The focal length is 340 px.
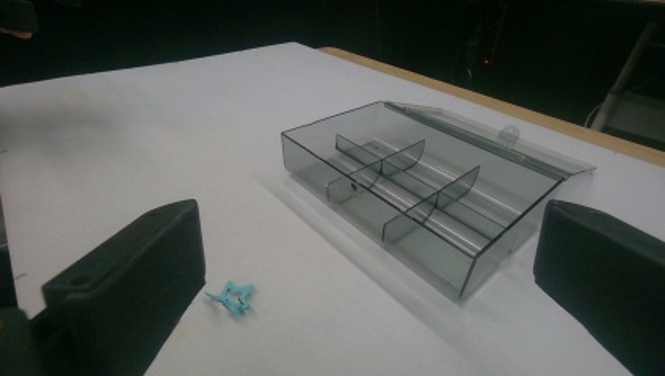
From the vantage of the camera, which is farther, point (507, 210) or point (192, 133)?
point (192, 133)

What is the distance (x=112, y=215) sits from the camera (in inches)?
10.18

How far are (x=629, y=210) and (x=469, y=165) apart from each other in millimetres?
138

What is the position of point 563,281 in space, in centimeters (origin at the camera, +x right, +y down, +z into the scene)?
(5.4, 2.2, 7.9)

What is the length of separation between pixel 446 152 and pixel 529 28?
1.865 m

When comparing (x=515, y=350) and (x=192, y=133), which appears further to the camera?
(x=192, y=133)

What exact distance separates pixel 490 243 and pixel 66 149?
0.387 m

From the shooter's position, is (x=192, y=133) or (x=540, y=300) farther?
(x=192, y=133)

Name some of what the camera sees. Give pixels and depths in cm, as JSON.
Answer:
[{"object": "box", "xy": [416, 191], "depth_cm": 28.9}]

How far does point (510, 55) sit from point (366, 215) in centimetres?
201.8

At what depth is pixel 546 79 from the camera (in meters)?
1.722

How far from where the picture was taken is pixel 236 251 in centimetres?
23.3

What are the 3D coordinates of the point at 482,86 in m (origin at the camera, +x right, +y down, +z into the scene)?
(0.899, -0.605, 2.034)

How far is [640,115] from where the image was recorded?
1.311 m

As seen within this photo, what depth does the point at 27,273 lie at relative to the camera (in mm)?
211

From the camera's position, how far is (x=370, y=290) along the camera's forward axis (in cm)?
21.1

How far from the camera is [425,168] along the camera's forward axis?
32.6 centimetres

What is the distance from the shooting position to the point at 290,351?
17.7 cm
